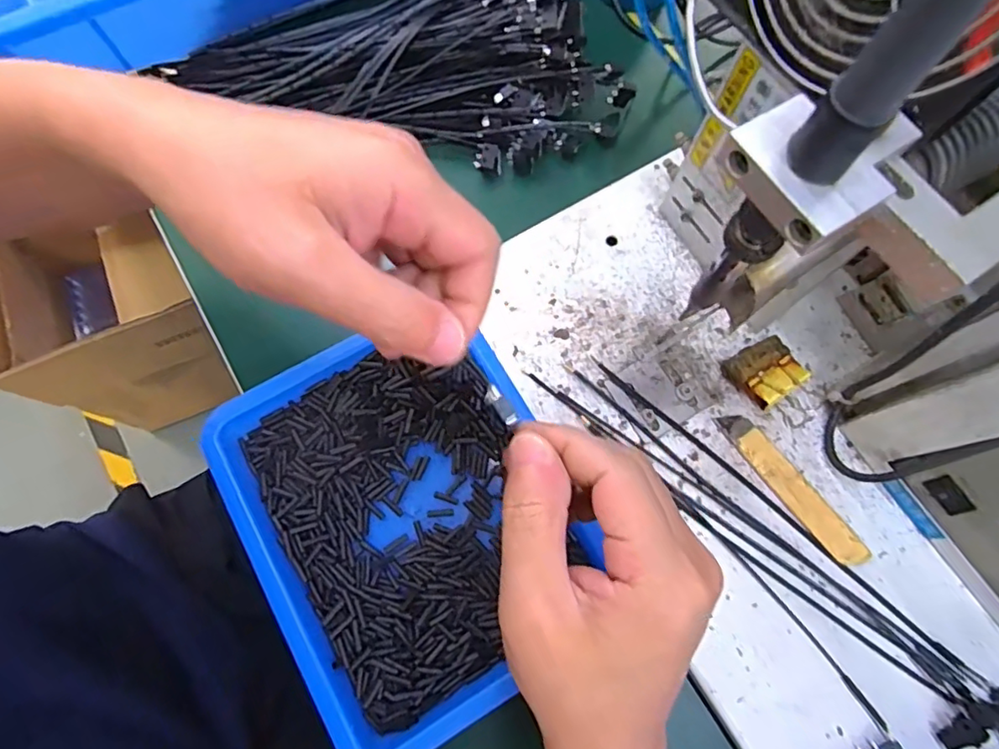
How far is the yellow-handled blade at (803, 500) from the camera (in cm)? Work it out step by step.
Opposite edges: (724, 416), (861, 563)
Actual size: about 11.5 cm
Size in pixels = sqrt((861 - 724)^2 + (563 - 416)^2) = 201 px
Focal length: about 570 px
Distance = focal length * actual size / size in pixels = 570 * 11.5 / 201 = 32.6 cm
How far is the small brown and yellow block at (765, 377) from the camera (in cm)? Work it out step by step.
Opposite edges: (743, 348), (786, 397)
Actual size: about 3.9 cm
Size in pixels = sqrt((786 - 743)^2 + (397 - 348)^2) = 65 px
Distance = focal length * actual size / size in pixels = 570 * 3.9 / 65 = 34.2 cm
